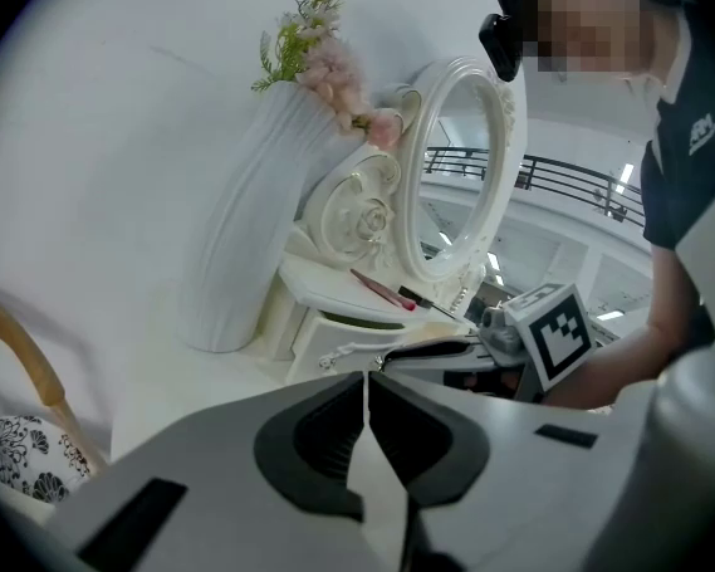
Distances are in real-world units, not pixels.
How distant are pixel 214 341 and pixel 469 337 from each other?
260 millimetres

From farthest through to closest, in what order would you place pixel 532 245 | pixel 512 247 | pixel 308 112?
pixel 512 247
pixel 532 245
pixel 308 112

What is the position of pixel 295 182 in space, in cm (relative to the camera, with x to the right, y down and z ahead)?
(-5.5, -9.1, 15.1)

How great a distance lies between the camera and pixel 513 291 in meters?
4.200

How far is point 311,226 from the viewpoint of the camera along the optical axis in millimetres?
249

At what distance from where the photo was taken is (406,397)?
73mm

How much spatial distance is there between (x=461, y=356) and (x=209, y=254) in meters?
0.228

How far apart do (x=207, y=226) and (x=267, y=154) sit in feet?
0.229

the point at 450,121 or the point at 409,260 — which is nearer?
the point at 409,260

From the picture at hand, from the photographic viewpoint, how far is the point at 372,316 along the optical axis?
0.611 feet

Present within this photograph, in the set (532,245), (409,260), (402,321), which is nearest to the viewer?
(402,321)

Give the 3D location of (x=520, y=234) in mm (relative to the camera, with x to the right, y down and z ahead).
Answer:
(2794, -876, 2568)

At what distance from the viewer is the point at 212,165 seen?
10.6 centimetres

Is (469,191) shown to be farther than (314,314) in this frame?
Yes

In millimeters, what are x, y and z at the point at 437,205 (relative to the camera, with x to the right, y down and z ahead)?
(1582, -1592, 3391)

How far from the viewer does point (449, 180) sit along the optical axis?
292.9 centimetres

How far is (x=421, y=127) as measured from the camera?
0.833 ft

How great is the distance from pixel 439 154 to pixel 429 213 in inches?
52.94

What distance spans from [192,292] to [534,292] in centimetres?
31.4

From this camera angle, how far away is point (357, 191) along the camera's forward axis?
0.866ft

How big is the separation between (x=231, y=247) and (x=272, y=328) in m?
0.097

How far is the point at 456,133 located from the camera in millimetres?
3030

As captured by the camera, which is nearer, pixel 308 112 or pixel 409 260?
pixel 308 112
